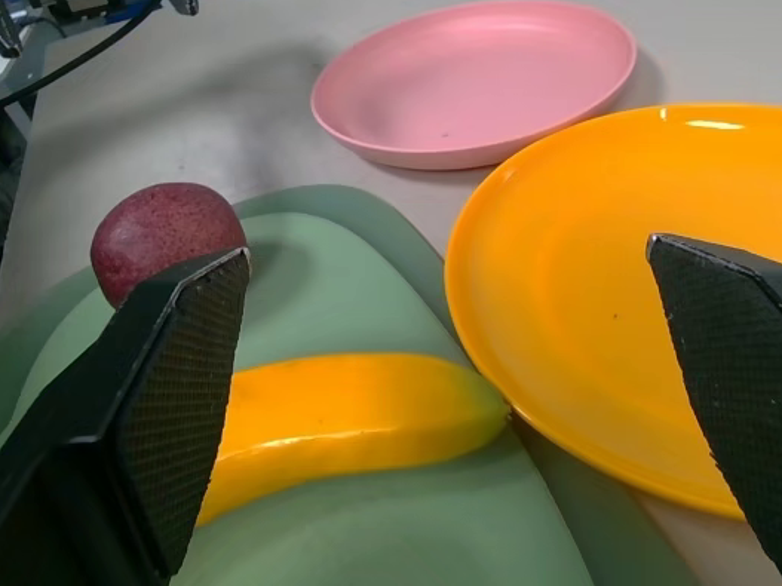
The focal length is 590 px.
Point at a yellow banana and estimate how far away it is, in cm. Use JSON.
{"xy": [339, 414], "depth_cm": 17.4}
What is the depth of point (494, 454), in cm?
18.1
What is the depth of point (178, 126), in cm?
42.7
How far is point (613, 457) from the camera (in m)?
0.159
